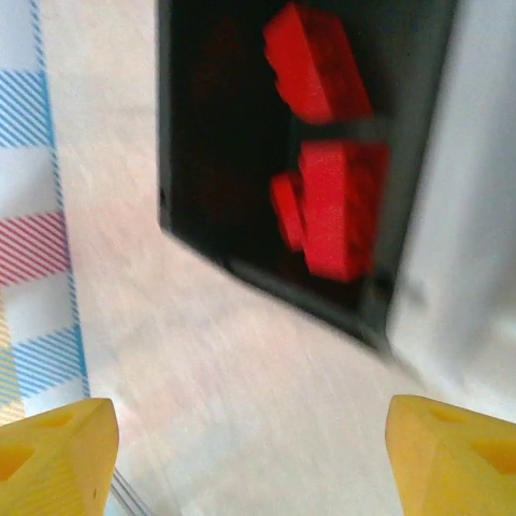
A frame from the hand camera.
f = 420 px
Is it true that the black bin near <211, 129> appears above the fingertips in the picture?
yes
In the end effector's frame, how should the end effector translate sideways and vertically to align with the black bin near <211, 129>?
left: 0.7 in, up: 1.6 in
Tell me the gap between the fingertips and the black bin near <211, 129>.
5.5 in
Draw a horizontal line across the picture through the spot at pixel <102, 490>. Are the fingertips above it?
yes
